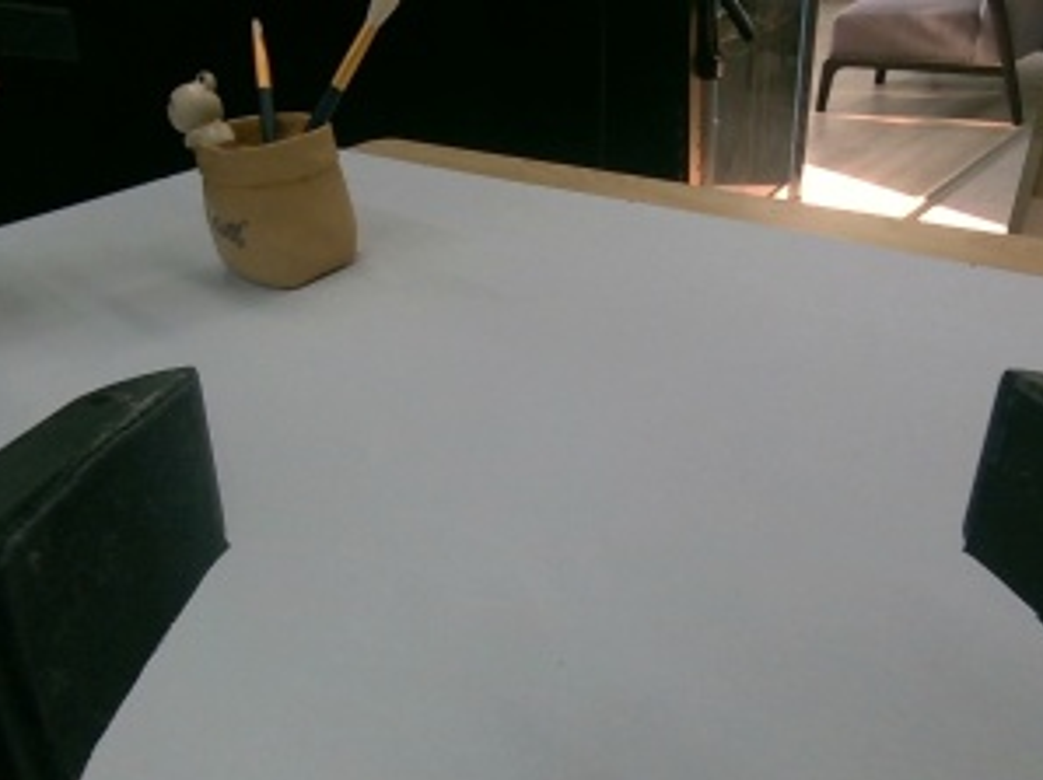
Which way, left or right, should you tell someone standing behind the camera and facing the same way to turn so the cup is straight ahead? left
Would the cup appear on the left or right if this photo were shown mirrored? right
